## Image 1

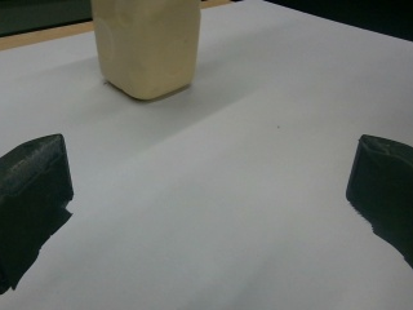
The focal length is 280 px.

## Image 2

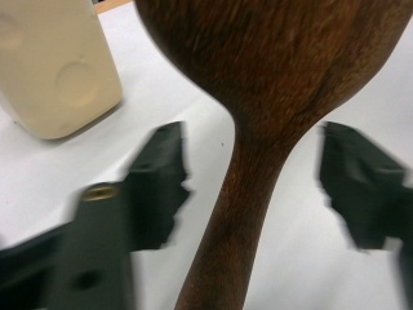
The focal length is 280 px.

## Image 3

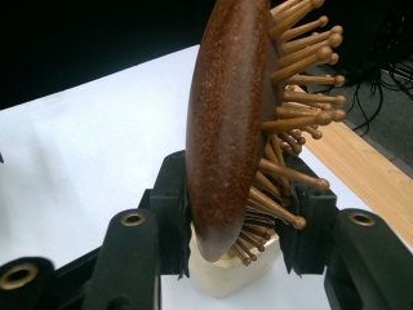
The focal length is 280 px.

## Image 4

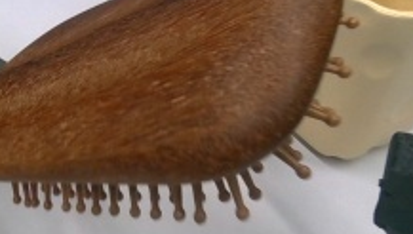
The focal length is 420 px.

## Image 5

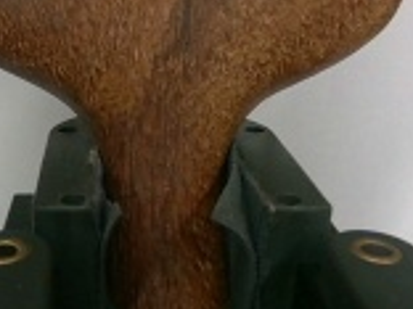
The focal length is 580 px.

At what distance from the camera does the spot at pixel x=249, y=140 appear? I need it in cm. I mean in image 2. roughly 8.4 cm
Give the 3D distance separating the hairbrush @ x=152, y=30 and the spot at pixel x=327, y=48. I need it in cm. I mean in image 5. roughly 2.7 cm
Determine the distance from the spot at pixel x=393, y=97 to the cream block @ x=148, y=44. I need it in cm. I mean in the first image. roughly 30.4 cm
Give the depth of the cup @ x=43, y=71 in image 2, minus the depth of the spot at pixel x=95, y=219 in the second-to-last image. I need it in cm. -3.9 cm
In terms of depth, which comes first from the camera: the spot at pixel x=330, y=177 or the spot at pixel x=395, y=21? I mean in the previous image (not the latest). the spot at pixel x=395, y=21
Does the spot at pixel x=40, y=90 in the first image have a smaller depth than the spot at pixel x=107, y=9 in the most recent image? no
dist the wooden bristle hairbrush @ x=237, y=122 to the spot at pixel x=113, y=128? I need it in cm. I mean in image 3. roughly 35.5 cm
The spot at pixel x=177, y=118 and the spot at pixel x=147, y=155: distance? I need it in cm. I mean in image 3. roughly 7.6 cm
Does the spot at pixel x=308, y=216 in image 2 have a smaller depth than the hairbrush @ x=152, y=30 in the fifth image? no
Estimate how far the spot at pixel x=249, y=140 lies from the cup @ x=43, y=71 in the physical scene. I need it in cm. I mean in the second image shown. roughly 17.3 cm
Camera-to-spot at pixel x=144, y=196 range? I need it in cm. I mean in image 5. roughly 8.6 cm
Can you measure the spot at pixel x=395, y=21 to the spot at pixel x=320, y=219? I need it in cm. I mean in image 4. roughly 11.5 cm
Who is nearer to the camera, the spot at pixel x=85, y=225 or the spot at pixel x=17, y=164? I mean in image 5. the spot at pixel x=85, y=225
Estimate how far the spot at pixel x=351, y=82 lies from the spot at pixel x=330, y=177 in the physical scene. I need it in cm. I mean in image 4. roughly 6.9 cm
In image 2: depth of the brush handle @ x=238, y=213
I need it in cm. roughly 9.1 cm
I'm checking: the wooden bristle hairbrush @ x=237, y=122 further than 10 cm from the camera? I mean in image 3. no
